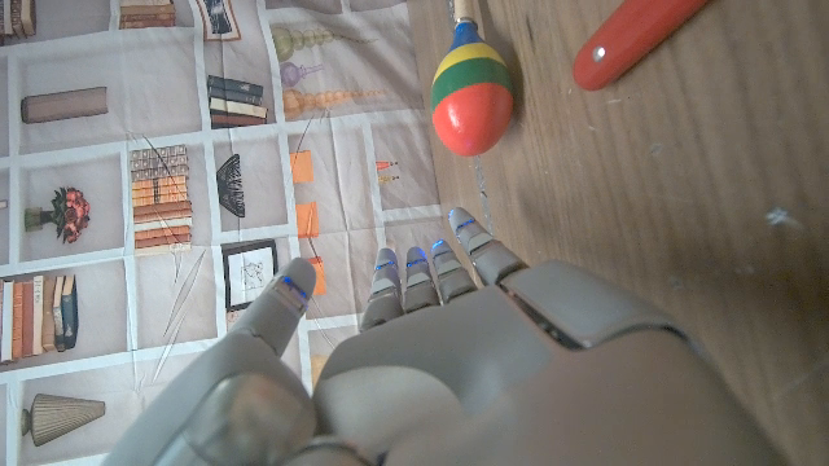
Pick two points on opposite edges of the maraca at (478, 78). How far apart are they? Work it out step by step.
Real size ≈ 4.8 cm
Edge pixels: (434, 78), (509, 78)
Apparent size = 509 - 434 = 75 px
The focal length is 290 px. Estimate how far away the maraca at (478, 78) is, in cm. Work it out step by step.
Distance from the camera = focal length × real size / apparent size = 290 × 4.8 / 75 = 18.6 cm
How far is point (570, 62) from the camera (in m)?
0.140
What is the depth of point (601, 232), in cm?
13.7
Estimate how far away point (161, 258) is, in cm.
51.5
